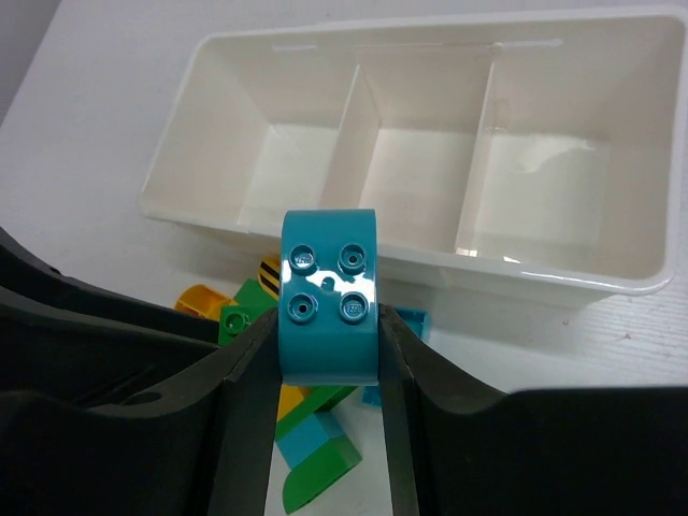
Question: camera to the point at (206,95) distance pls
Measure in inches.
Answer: 12.3 in

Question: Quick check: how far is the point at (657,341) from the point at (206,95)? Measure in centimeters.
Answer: 33.7 cm

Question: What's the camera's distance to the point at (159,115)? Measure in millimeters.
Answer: 436 mm

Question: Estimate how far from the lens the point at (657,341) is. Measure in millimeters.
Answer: 242 mm

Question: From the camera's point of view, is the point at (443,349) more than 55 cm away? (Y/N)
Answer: N

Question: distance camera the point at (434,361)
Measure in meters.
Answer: 0.094 m

